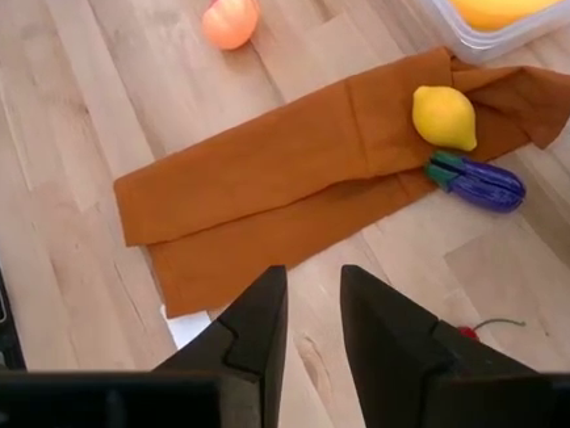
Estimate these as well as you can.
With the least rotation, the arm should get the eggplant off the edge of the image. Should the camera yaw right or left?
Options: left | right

left

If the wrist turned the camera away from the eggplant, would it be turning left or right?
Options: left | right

left

